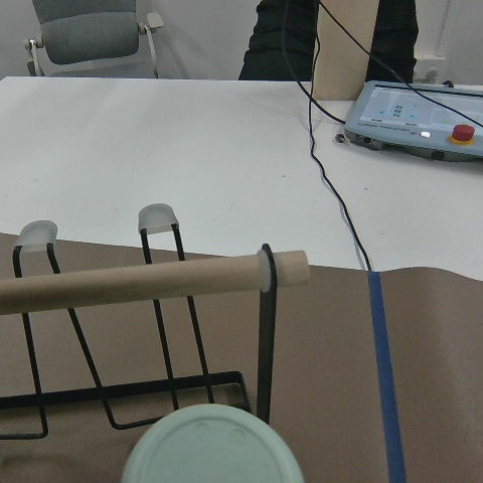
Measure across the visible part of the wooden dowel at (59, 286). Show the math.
Physical size ≈ 1.3 cm
Endpoints: (58, 274), (62, 308)
Size in pixels = sqrt((62 - 58)^2 + (308 - 274)^2) = 34 px
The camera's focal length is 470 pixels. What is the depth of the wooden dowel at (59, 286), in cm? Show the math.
Distance from the camera = focal length * physical size / size in pixels = 470 * 1.3 / 34 = 18.0 cm
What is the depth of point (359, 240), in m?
0.605
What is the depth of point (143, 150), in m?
0.834
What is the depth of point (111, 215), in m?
0.688
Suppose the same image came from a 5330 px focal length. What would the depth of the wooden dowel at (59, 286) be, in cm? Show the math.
Distance from the camera = focal length * physical size / size in pixels = 5330 * 1.3 / 34 = 203.8 cm
